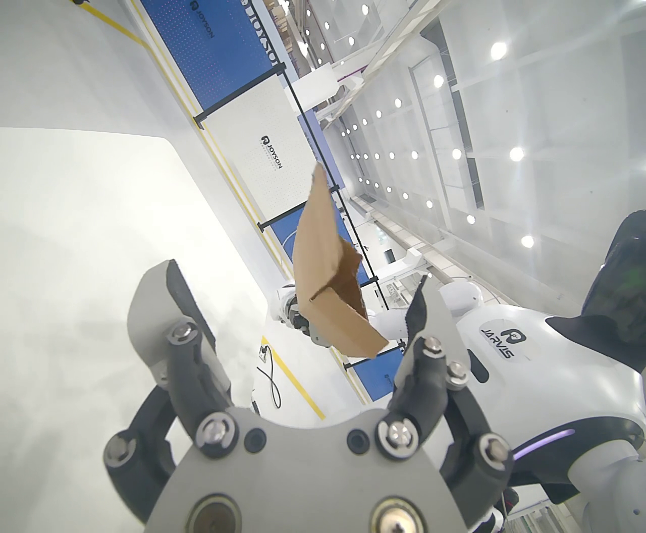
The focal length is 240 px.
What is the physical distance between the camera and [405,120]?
580.2 cm

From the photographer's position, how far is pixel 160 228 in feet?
1.558

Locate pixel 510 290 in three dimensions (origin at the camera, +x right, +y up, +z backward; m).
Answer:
(4.315, -0.428, -4.972)

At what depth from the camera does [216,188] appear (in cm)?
250.2

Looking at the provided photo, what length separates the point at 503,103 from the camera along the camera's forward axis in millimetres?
3531

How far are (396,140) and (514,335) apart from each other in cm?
729.9

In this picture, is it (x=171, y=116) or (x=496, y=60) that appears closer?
(x=171, y=116)

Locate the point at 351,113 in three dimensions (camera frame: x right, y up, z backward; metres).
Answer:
(1.247, 4.654, -7.014)

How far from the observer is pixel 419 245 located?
6.703m

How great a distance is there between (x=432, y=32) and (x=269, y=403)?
6.397 m

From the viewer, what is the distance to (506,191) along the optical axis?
4203 mm

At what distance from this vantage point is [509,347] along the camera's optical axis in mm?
372

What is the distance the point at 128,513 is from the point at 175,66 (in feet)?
11.978

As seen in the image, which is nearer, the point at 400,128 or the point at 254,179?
the point at 254,179

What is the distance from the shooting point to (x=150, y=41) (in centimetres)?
240.1

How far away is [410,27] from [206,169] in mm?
4443

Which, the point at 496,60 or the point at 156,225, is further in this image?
the point at 496,60
